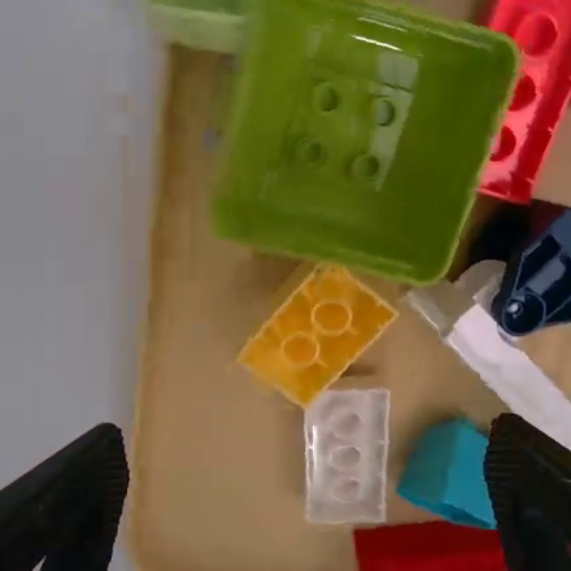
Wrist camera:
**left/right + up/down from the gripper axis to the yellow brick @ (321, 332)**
Right by 0.5 cm / down by 2.2 cm.

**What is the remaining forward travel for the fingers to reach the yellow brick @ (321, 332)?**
Roughly 7.1 cm.

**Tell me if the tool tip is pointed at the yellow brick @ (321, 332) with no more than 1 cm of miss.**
No.

